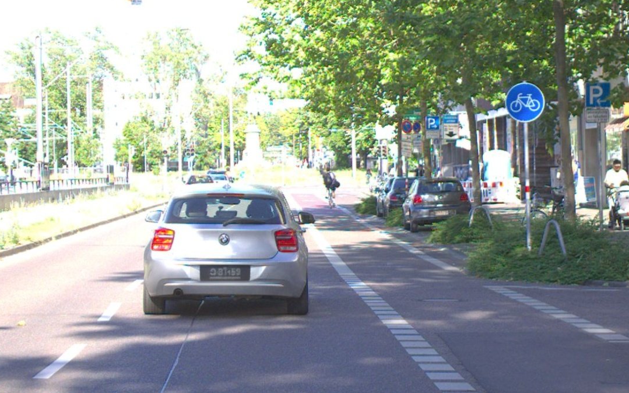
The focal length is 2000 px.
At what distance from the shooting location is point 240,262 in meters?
20.1

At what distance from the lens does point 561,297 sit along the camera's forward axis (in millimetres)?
26004

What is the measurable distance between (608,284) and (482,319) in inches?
301

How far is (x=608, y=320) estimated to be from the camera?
21.3m

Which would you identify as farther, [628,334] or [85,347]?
[628,334]

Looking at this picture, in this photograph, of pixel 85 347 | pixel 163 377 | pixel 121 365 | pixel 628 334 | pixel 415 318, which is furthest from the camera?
pixel 415 318

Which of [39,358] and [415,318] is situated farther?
[415,318]

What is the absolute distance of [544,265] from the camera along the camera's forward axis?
30.3 m

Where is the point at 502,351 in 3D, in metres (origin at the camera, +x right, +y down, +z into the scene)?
(1.64, 1.35, 17.51)

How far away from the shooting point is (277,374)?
1523 cm

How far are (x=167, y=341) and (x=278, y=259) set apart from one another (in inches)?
88.3

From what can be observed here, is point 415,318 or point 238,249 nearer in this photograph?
point 238,249

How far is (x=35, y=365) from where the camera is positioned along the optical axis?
1593 centimetres

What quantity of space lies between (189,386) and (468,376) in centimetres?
220

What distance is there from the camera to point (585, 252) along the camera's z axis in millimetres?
30330

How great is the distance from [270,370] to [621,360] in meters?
3.11

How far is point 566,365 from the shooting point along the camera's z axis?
53.5 ft

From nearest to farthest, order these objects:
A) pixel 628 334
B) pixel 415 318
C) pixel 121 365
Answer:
pixel 121 365 < pixel 628 334 < pixel 415 318

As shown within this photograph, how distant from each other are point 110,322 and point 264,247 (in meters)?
1.92

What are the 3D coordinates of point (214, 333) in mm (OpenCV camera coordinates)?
(-983, 1328, 19525)

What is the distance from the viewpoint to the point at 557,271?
2980 centimetres

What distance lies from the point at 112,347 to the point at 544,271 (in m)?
13.4

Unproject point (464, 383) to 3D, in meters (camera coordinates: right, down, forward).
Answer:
(1.10, 1.37, 14.64)
